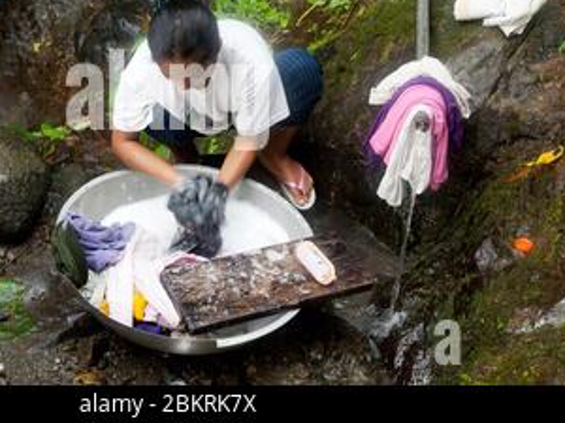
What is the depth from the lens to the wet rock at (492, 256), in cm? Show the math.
Opposite edges: (482, 241), (506, 266)
Actual span across the view: about 16.1 cm
Apparent span = sqrt((506 - 482)^2 + (266 - 241)^2) = 35 px
Focal length: about 850 px
Depth = focal length * actual span / apparent span = 850 * 16.1 / 35 = 391.0 cm
